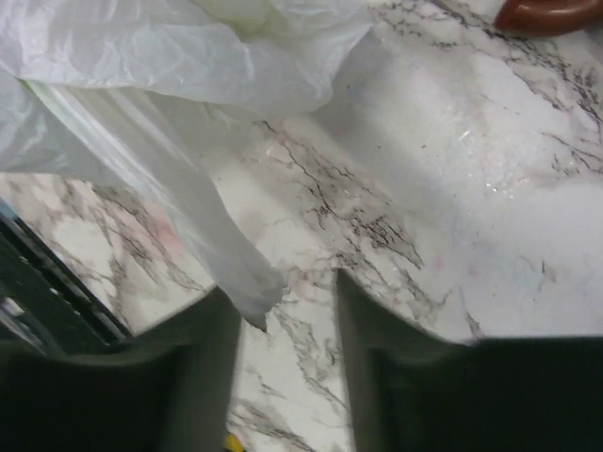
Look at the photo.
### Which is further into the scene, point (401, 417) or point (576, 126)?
Point (576, 126)

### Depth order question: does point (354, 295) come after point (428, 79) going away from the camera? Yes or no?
No

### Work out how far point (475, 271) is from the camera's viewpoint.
21.2 centimeters

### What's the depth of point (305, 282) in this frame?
24.2 centimeters

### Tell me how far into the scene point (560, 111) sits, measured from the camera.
18.1 centimeters

